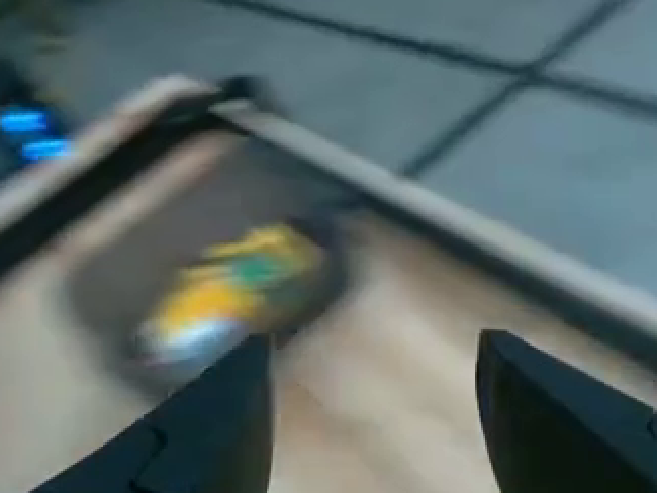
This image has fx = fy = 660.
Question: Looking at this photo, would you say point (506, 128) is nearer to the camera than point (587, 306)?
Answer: no

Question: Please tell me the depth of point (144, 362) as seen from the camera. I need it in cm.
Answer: 41.6 centimetres

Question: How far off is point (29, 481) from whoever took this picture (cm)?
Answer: 45.5 centimetres

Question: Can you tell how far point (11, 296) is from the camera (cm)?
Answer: 62.9 centimetres

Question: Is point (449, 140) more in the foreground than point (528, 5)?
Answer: yes

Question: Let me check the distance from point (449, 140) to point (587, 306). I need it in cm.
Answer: 148.2 centimetres

